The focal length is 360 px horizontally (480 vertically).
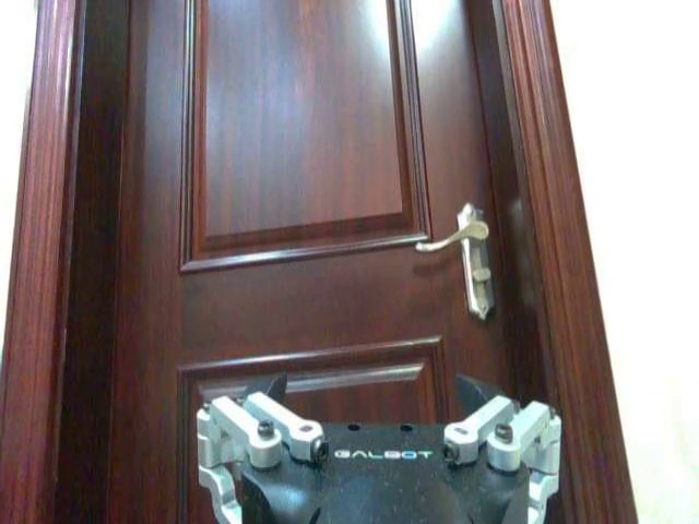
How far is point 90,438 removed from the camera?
540 mm

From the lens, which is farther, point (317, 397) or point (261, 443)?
point (317, 397)

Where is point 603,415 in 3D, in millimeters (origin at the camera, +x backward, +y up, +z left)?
(-445, -143, -317)

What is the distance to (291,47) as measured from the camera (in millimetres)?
685

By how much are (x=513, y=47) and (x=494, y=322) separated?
1.073 ft

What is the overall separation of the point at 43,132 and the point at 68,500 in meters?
0.425

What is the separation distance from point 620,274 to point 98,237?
2.634 ft

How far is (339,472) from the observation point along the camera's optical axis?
0.389 ft

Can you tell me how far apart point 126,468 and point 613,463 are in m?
0.713

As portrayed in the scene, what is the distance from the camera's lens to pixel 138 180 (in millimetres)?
654

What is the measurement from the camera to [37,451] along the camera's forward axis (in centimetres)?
48.1

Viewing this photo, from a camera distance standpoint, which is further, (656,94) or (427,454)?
(656,94)

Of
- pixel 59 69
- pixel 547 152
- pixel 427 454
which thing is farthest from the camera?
pixel 59 69

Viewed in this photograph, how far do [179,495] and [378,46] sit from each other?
68.6 centimetres

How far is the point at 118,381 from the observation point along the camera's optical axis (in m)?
0.595

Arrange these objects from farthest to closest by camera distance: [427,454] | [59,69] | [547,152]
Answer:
[59,69] > [547,152] > [427,454]

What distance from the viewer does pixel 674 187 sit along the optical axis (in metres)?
0.491

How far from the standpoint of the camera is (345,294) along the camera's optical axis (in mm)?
601

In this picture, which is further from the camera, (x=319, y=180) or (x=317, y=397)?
(x=319, y=180)

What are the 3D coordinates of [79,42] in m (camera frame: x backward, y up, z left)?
(-0.593, 0.284, 0.466)

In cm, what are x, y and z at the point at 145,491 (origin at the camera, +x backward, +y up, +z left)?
(-56.7, -27.5, 33.9)

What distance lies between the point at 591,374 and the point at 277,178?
0.534 metres

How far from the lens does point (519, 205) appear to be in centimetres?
53.9
